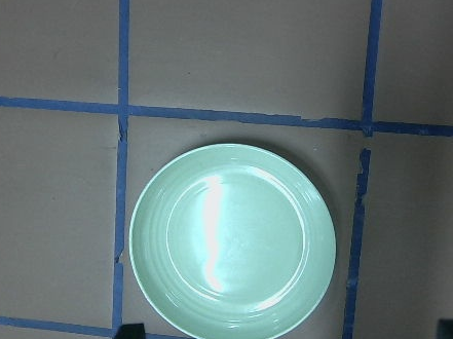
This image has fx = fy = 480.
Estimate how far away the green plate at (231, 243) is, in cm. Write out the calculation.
True size ≈ 20.6 cm
Opposite edges: (129, 245), (335, 245)
Apparent size = 335 − 129 = 206 px
Depth = focal length × true size / apparent size = 480 × 20.6 / 206 = 48.0 cm
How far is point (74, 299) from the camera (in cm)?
51.8
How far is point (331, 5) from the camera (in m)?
0.453
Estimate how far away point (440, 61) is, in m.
0.450
